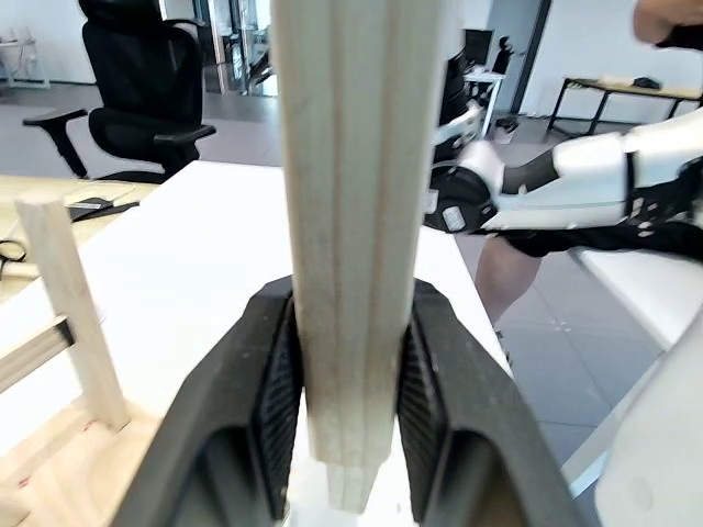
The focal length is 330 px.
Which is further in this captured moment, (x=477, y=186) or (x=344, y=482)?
(x=477, y=186)

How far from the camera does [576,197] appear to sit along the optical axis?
297 millimetres

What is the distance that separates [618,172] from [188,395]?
0.353m

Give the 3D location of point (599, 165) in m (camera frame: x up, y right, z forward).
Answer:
(0.091, 0.212, 0.284)

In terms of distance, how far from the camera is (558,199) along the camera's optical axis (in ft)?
0.991

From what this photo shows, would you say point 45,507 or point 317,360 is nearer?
point 317,360

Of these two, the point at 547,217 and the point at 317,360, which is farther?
the point at 547,217

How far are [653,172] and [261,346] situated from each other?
0.354 meters

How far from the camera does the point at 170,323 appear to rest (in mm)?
474

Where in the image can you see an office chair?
(142, 77)

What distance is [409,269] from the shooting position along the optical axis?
61 millimetres

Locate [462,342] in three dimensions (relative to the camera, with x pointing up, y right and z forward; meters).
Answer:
(-0.013, 0.022, 0.063)

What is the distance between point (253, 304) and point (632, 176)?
0.344 metres

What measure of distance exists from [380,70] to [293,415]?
67mm

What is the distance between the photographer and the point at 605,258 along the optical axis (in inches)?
31.94

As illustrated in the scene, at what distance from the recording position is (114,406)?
1.034ft

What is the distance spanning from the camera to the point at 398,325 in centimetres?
6.7

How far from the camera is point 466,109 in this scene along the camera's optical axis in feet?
0.878
